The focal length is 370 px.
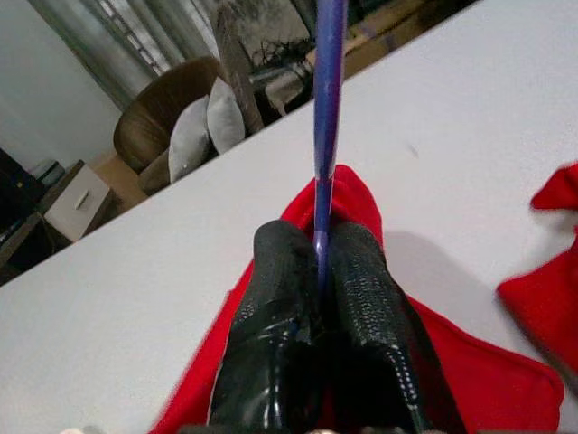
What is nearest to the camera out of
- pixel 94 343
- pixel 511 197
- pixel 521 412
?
pixel 521 412

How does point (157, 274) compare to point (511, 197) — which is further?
point (157, 274)

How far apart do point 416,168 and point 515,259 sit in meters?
0.13

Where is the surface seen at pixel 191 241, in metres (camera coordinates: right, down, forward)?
(-0.116, 0.032, 0.436)

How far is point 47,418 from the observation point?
1.061 feet

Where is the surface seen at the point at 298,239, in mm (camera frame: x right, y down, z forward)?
(2, 5, 80)

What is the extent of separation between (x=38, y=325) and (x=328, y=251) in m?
0.53

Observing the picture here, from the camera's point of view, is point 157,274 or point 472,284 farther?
point 157,274

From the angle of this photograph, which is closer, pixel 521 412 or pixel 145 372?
pixel 521 412

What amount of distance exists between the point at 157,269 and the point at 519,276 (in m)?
0.36

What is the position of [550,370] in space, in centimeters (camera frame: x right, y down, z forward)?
(12.1, 7.2, 16.9)

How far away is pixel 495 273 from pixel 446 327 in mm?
47

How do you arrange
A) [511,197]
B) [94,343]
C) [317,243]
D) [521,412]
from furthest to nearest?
[94,343], [511,197], [521,412], [317,243]

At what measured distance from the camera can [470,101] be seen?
1.205 feet

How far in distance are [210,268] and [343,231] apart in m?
0.31

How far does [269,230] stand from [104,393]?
312mm

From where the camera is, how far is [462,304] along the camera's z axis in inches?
8.52

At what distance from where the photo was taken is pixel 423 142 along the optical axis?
359 mm

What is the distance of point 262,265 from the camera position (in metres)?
0.07

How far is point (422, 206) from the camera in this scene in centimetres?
29.5

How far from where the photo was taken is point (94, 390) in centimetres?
32.2

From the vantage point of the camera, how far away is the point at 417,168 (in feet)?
1.09

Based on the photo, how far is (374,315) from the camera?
6.1 cm
